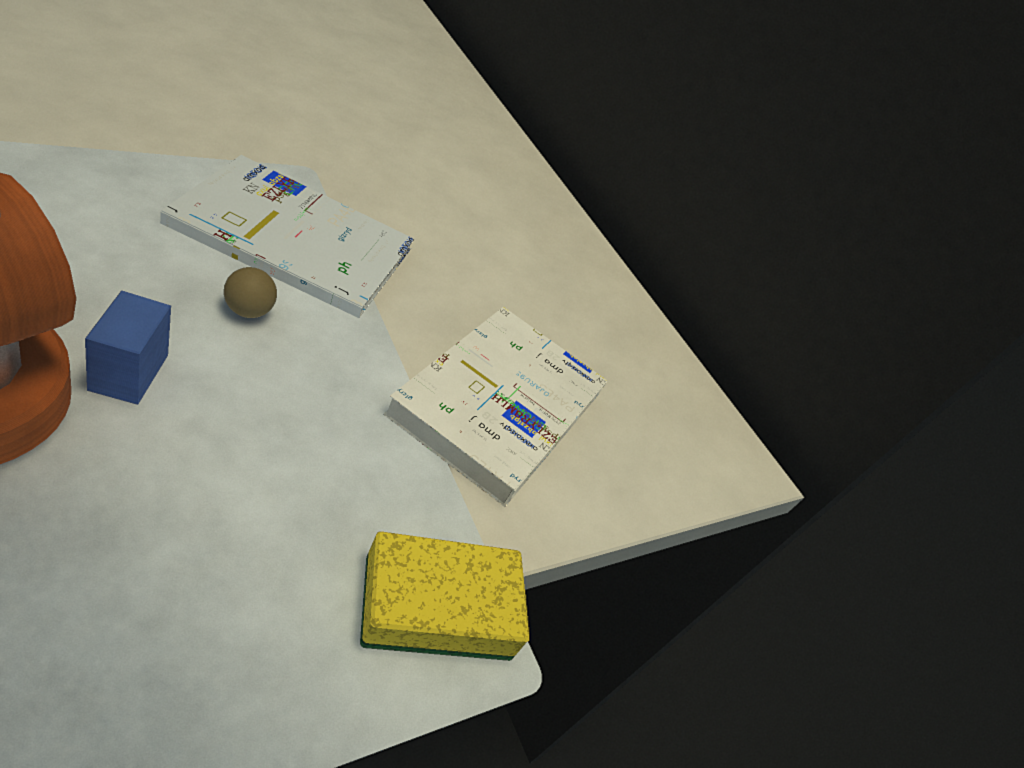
The distance between the lens and the book @ (290, 233) is 65.0 centimetres.
From where the picture was taken, the block @ (127, 347) is about 45.5 centimetres away.
Looking through the camera, the sponge @ (443, 598) is about 44.0 centimetres away.
Measured point to point, the book @ (290, 233) and the sponge @ (443, 598) are 37.3 centimetres apart.
The distance from the camera to the spot at pixel (417, 324) is 65.0 centimetres.
The image puts the spot at pixel (768, 713) at a depth of 144.6 centimetres.
From the camera's viewpoint, the closer of the spot at pixel (146, 316) and the spot at pixel (320, 261) is the spot at pixel (146, 316).
The nearer to the camera, of the spot at pixel (1020, 663) and the spot at pixel (485, 471), is the spot at pixel (485, 471).
